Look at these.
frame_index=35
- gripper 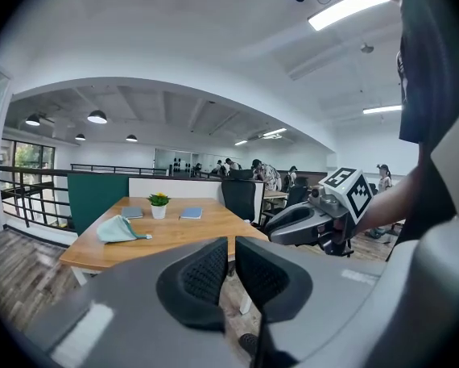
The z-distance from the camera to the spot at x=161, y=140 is 514 centimetres.
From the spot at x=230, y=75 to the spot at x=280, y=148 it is 436 centimetres.
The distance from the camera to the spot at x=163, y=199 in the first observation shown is 76 centimetres.
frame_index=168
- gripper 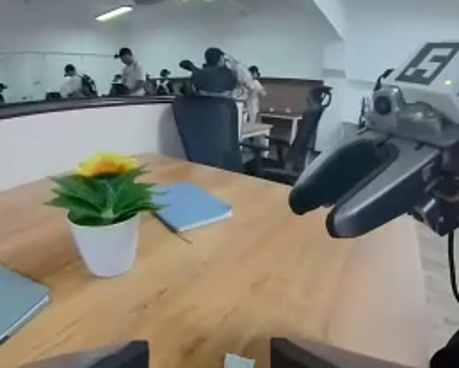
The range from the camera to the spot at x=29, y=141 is 68 centimetres.
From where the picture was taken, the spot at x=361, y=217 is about 17 centimetres away.
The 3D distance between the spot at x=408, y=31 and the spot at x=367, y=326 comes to 479 centimetres.
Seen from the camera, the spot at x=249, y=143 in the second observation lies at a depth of 206 centimetres.
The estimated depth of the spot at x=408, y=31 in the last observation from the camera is 346 centimetres.
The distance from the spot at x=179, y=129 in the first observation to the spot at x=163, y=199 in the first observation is 577 centimetres.
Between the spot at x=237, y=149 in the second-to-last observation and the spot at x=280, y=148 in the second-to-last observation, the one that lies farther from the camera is the spot at x=237, y=149 in the second-to-last observation.
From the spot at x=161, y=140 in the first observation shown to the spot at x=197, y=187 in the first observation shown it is 516 centimetres.
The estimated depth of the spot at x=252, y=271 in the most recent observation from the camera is 42 centimetres.
